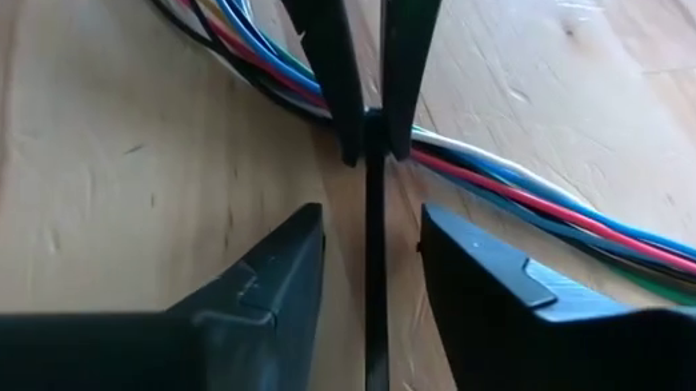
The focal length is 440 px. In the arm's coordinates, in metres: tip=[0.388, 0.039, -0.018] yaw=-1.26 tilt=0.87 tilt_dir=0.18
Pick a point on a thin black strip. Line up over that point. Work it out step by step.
Thin black strip: pixel (374, 259)
Where the gripper would land: (372, 232)
Error right in the picture ~ 0.000 m
Error up in the picture ~ -0.006 m
Picture right, in the arm's axes = (cos(yaw), sin(yaw)) = (cos(-1.26), sin(-1.26)) = (0.306, -0.952)
Picture up, in the arm's axes = (-sin(yaw), cos(yaw)) = (0.952, 0.306)
Move = error right * picture right + error up * picture up = 0.000 * (0.306, -0.952) + (-0.006) * (0.952, 0.306) = (-0.006, -0.002) m
Target = tip + move = (0.388, 0.039) + (-0.006, -0.002) = (0.382, 0.037) m
Length of the move = sqrt((-0.006)**2 + (-0.002)**2) = 0.006 m
Lined up before the move (within 0.02 m)? 0.006 < 0.02, so yes
